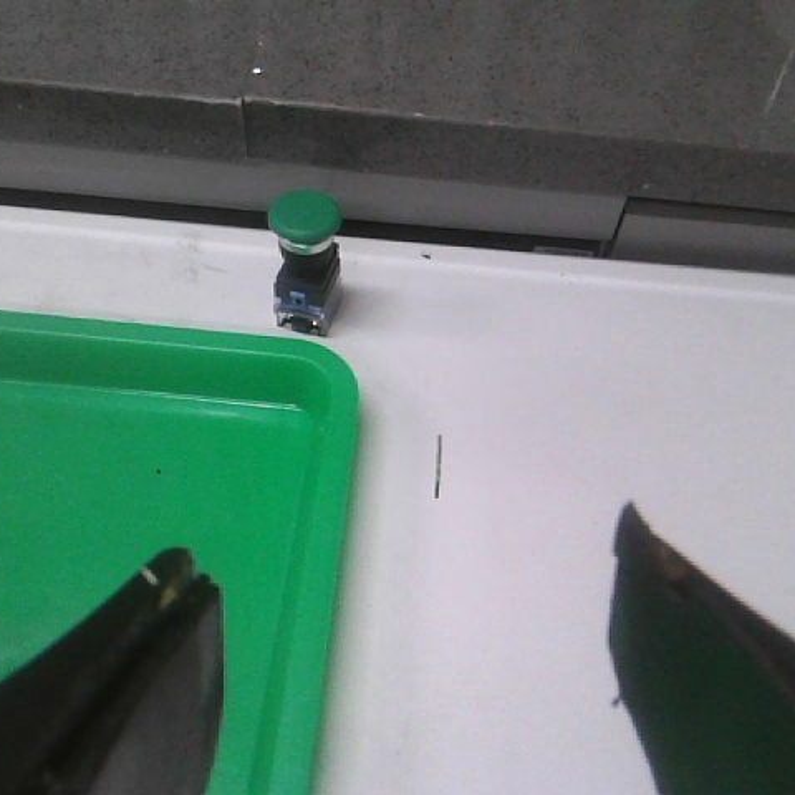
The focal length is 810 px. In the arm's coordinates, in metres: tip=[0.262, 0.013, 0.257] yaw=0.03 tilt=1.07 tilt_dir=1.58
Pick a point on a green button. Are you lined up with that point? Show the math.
Green button: pixel (305, 216)
Spot straight below the gripper: below the image
Offset right in the image ≈ -0.044 m
Offset up in the image ≈ 0.285 m
Image right, in the arm's axes = (cos(yaw), sin(yaw)) = (cos(0.03), sin(0.03)) = (1.000, 0.030)
Image up, in the arm's axes = (-sin(yaw), cos(yaw)) = (-0.030, 1.000)
Move = offset right × image right + offset up × image up = -0.044 × (1.000, 0.030) + 0.285 × (-0.030, 1.000) = (-0.053, 0.284) m
Goal = tip + move = (0.262, 0.013) + (-0.053, 0.284) = (0.209, 0.297) m
Distance to move = √((-0.053)² + 0.284²) = 0.289 m
Lined up (within 0.02 m)? 0.289 ≥ 0.02, so no
